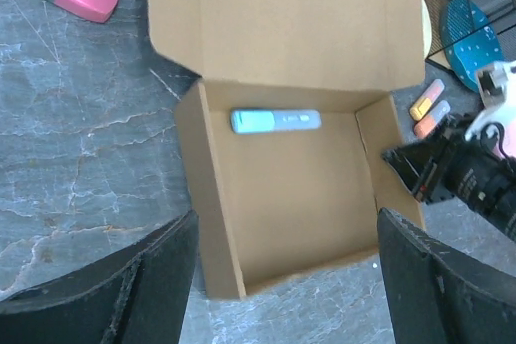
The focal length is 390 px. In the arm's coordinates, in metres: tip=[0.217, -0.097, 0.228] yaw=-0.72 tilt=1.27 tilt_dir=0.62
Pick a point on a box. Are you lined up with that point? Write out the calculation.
Box: at (291, 17)
Spot straight below the gripper: (129, 258)
Gap right in the picture ≈ 0.095 m
Gap up in the picture ≈ 0.221 m
Picture right, in the arm's axes = (cos(yaw), sin(yaw)) = (cos(-0.72), sin(-0.72)) = (0.752, -0.659)
Picture up, in the arm's axes = (-sin(yaw), cos(yaw)) = (0.659, 0.752)
Move = gap right * picture right + gap up * picture up = 0.095 * (0.752, -0.659) + 0.221 * (0.659, 0.752) = (0.217, 0.104) m
Goal = tip + move = (0.217, -0.097) + (0.217, 0.104) = (0.434, 0.007) m
Length of the move = sqrt(0.217^2 + 0.104^2) = 0.241 m
Lined up (within 0.02 m)? 0.241 >= 0.02, so no
